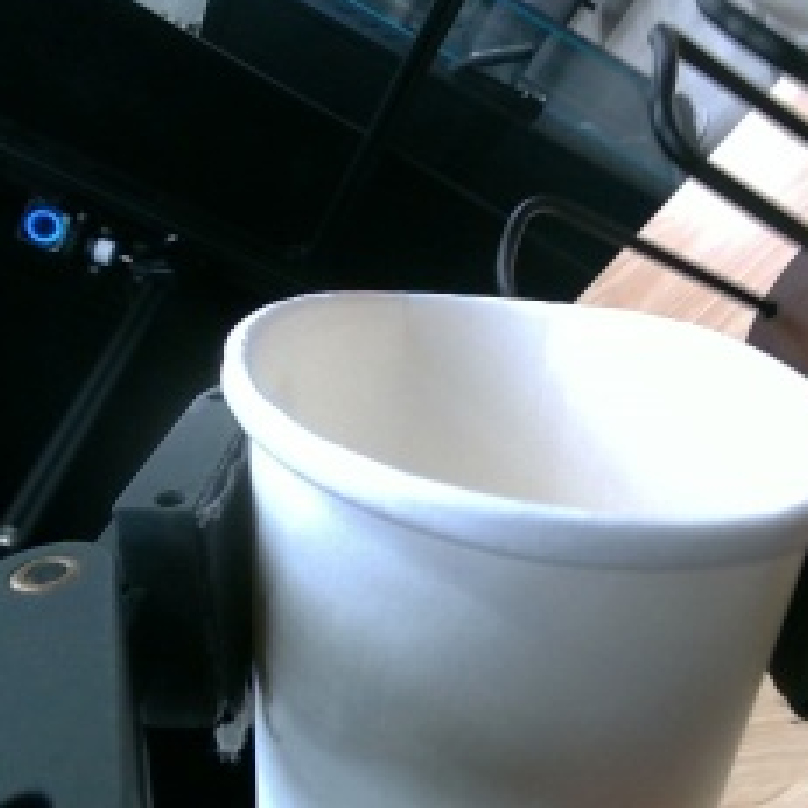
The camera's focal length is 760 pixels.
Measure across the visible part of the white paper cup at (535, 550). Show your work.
Physical size ~ 4.8 cm
Edge pixels: (257, 550), (802, 550)
Size in the image = 802 - 257 = 545 px
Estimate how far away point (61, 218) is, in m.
1.357
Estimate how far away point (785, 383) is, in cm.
8.9
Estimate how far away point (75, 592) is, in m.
0.064
